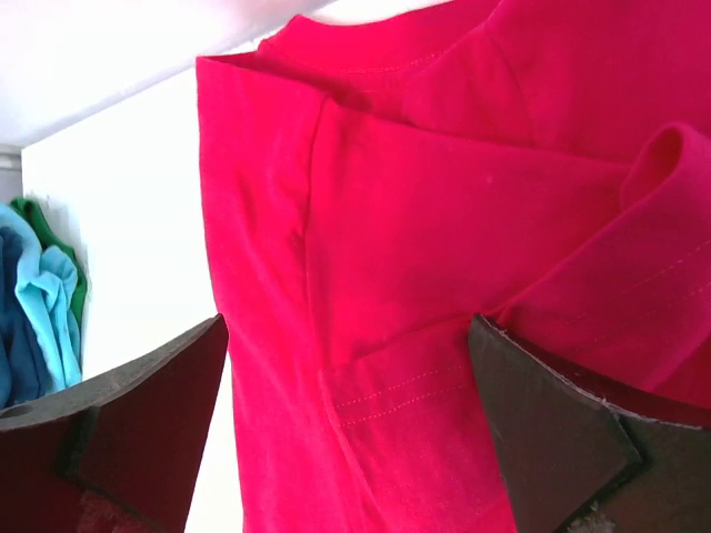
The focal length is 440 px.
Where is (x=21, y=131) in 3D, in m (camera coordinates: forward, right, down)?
(0.471, -0.364, -0.149)

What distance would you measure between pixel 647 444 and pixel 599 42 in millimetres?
114

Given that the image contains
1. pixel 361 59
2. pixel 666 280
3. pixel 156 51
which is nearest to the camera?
pixel 666 280

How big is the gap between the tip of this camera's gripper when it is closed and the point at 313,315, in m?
0.031

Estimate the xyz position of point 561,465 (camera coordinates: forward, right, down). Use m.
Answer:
(0.086, 0.042, 0.040)

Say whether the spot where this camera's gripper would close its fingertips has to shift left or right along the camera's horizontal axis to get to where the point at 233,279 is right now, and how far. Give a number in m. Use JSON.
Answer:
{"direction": "left", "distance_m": 0.055}

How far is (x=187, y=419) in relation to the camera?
11.4 centimetres

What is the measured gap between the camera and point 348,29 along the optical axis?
18.2 centimetres

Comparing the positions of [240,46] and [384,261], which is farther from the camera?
[240,46]

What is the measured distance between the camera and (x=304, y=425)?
0.190m

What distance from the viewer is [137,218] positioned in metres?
0.329

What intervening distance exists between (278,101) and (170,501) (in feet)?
0.513

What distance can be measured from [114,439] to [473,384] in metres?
0.106

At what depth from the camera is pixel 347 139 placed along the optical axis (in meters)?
0.175

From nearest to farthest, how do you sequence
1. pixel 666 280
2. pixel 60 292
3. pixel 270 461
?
pixel 666 280
pixel 270 461
pixel 60 292

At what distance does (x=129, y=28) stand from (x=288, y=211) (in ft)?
0.490

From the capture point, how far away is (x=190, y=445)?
4.57 inches

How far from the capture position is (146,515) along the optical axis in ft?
0.302

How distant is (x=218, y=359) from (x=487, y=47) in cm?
13.5

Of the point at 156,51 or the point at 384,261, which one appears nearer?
the point at 384,261

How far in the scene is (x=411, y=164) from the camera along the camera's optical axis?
0.522ft

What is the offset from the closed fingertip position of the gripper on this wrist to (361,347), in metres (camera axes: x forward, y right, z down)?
(0.017, 0.005, 0.010)

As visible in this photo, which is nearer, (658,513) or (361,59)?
(658,513)

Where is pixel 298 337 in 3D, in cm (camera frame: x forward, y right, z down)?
(18.9, -2.4, 3.0)

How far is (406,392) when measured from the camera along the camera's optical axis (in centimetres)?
15.1

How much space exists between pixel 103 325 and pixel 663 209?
0.413m

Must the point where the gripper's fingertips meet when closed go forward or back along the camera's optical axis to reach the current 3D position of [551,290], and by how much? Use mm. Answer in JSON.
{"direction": "back", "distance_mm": 25}
